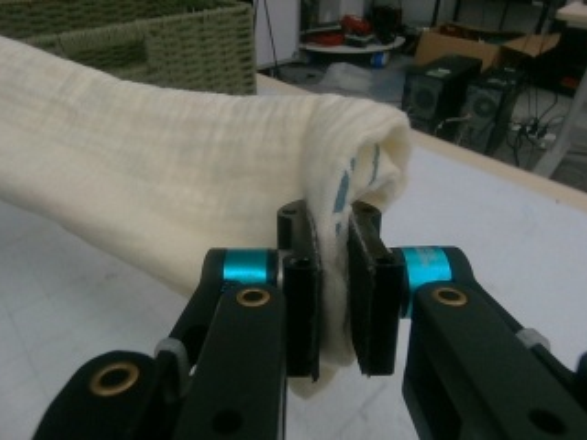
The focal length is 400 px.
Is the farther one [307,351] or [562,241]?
[562,241]

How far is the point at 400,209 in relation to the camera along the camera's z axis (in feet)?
1.146

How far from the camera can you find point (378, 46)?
2.810 m

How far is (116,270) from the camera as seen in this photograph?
0.936 feet

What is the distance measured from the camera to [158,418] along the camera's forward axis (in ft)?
0.173

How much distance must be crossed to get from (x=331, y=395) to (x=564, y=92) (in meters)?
2.790

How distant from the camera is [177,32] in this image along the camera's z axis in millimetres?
444

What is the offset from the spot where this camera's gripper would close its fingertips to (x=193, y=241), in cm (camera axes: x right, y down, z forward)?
(-4.5, 0.0, 4.2)

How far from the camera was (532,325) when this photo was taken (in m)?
0.252

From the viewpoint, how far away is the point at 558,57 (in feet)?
7.583

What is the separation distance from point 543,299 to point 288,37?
97.38 inches

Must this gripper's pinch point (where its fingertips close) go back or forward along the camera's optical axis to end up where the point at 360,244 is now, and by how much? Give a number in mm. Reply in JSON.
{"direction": "back", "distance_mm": 24}

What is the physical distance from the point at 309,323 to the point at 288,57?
2.655 meters

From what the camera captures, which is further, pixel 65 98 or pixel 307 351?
pixel 65 98

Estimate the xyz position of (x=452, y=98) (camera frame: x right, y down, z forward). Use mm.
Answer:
(649, -501, 1645)

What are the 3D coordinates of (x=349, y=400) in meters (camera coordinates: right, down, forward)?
(0.029, 0.095, 0.210)

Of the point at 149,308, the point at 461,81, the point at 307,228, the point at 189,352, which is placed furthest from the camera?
the point at 461,81

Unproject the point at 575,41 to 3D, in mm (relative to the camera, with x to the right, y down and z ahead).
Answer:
(1543, -982, 2210)

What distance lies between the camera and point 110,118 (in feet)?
0.571

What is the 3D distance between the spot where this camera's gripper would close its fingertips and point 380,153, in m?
0.036

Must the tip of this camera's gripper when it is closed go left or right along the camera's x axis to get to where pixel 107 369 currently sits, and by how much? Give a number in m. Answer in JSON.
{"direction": "left", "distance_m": 0.032}

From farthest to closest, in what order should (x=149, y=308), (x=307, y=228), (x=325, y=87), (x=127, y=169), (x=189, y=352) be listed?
1. (x=325, y=87)
2. (x=149, y=308)
3. (x=127, y=169)
4. (x=307, y=228)
5. (x=189, y=352)

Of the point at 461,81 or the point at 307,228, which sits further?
the point at 461,81

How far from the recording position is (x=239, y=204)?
0.148 m

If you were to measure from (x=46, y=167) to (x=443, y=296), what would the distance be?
17.3cm

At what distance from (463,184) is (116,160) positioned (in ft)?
1.059
